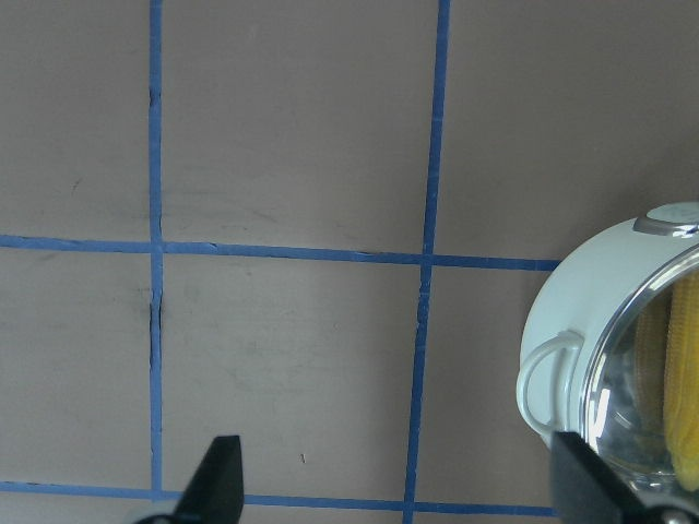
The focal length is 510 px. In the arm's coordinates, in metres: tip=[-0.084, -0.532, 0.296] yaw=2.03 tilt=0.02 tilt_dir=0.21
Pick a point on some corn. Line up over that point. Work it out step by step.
Corn: at (680, 409)
Going straight down, the gripper lands at: (368, 287)
Offset right in the image: about 0.245 m
Offset up in the image: about -0.090 m
Image right, in the arm's axes = (cos(yaw), sin(yaw)) = (cos(2.03), sin(2.03)) = (-0.443, 0.896)
Image up, in the arm's axes = (-sin(yaw), cos(yaw)) = (-0.896, -0.443)
Move = offset right * image right + offset up * image up = 0.245 * (-0.443, 0.896) + (-0.090) * (-0.896, -0.443) = (-0.028, 0.259) m
Goal = tip + move = (-0.084, -0.532) + (-0.028, 0.259) = (-0.112, -0.273) m
Distance to move = sqrt((-0.028)^2 + 0.259^2) = 0.261 m
Lined up before the move (within 0.02 m)? 0.261 >= 0.02, so no
